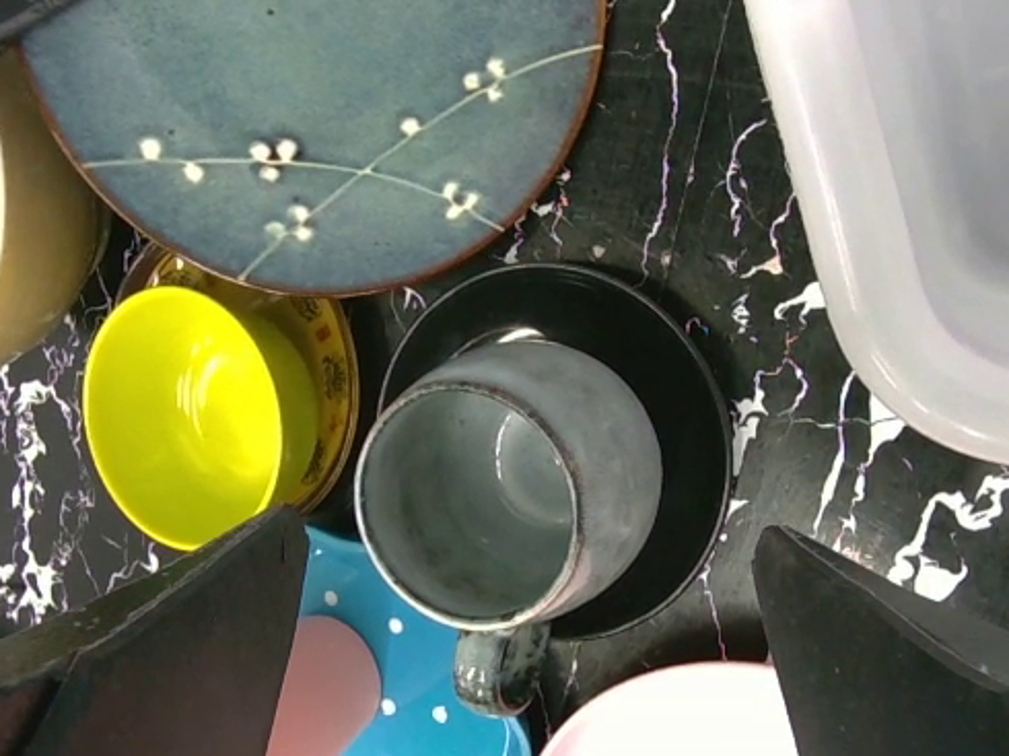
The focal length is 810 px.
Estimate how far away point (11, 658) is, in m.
0.082
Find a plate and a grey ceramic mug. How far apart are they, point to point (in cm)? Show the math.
Plate: pixel (324, 112), depth ≈ 30.1 cm
Grey ceramic mug: pixel (507, 487), depth ≈ 33.8 cm
Difference in the image plane ≈ 15.8 cm
Depth difference = 33.8 - 30.1 = 3.7 cm
Distance = sqrt(difference in the image plane^2 + depth difference^2) = sqrt(15.8^2 + 3.7^2) = 16.2 cm
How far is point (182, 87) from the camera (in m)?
0.292
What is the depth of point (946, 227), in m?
0.255
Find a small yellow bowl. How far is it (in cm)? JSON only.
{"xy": [200, 396], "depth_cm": 38.6}
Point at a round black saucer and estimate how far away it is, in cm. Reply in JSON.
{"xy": [579, 307], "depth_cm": 30.1}
